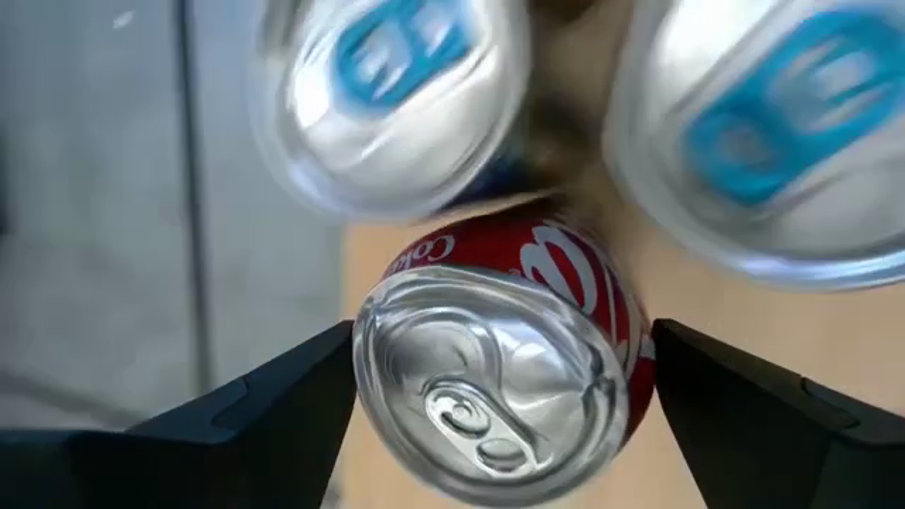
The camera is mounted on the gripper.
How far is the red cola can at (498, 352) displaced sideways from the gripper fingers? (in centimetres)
left: 0.2 cm
